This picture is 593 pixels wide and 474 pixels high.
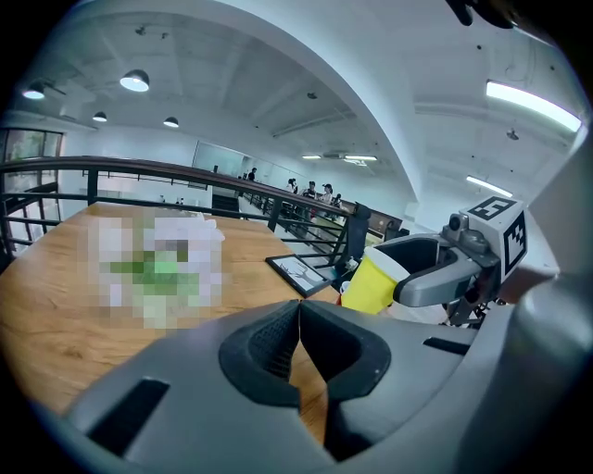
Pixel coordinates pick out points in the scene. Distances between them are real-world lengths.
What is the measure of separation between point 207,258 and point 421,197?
18.394ft

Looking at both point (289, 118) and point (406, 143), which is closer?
point (406, 143)

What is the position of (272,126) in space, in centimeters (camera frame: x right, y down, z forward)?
(-95.1, -416.6, 454.6)

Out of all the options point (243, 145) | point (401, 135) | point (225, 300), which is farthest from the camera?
point (243, 145)

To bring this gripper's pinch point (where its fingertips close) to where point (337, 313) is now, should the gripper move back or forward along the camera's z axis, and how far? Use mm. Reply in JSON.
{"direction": "back", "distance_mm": 25}

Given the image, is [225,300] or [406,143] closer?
[225,300]

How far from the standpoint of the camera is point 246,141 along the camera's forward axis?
187.88 inches

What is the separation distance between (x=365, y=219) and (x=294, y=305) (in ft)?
5.801

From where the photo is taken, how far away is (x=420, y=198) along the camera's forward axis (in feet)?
12.191

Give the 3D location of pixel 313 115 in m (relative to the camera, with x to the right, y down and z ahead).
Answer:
(0.467, -3.519, 3.367)

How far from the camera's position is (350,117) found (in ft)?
9.401

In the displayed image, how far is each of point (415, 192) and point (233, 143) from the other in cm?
633.1

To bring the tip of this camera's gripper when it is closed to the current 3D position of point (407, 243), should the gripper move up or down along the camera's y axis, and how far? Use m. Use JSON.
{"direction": "up", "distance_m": 0.040}

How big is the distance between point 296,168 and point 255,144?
203.1 cm

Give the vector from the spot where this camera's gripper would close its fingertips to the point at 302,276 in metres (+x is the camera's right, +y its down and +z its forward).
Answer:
(0.008, 0.088, 0.353)

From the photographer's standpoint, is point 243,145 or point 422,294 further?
point 243,145

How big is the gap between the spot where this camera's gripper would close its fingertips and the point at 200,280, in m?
0.136

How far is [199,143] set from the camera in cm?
399.8

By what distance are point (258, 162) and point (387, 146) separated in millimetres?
5102

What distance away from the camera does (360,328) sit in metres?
0.060

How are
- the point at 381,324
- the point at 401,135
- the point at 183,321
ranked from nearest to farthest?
the point at 381,324 → the point at 183,321 → the point at 401,135

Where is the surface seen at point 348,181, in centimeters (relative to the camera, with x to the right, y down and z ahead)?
(212.4, -220.3, 543.4)

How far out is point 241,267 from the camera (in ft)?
1.337

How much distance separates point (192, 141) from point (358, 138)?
560.9 cm

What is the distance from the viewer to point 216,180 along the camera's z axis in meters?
0.740

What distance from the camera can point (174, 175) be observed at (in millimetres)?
593

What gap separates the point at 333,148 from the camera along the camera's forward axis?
496.8 cm
